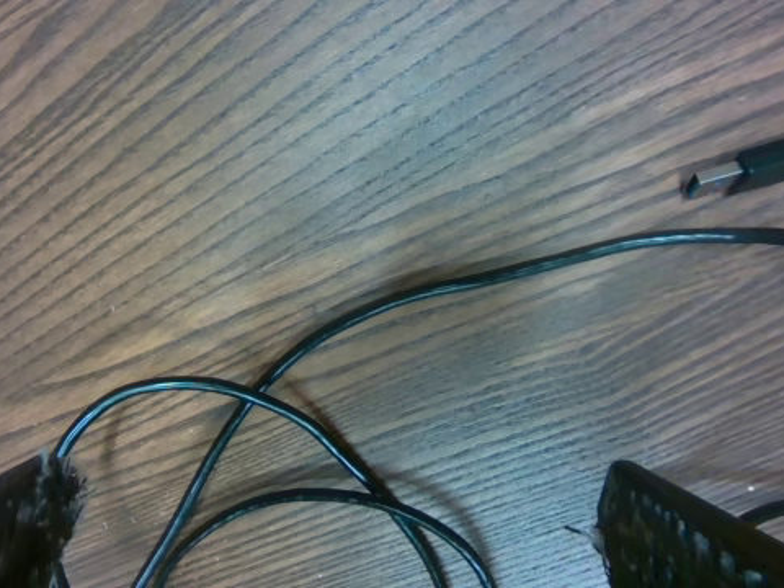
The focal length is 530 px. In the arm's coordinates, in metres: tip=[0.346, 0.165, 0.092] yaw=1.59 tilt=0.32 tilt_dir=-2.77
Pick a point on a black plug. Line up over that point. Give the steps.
Black plug: pixel (776, 162)
Going straight down, the gripper lands at: (377, 352)
Error right in the image ≈ 0.123 m
Error up in the image ≈ 0.067 m
Image right, in the arm's axes = (cos(yaw), sin(yaw)) = (cos(1.59), sin(1.59)) = (-0.019, 1.000)
Image up, in the arm's axes = (-sin(yaw), cos(yaw)) = (-1.000, -0.019)
Move = error right * image right + error up * image up = 0.123 * (-0.019, 1.000) + 0.067 * (-1.000, -0.019) = (-0.069, 0.122) m
New position = tip + move = (0.346, 0.165) + (-0.069, 0.122) = (0.277, 0.287) m
Distance to move = sqrt((-0.069)^2 + 0.122^2) = 0.140 m
Lined up before moving (within 0.02 m)? 0.140 >= 0.02, so no
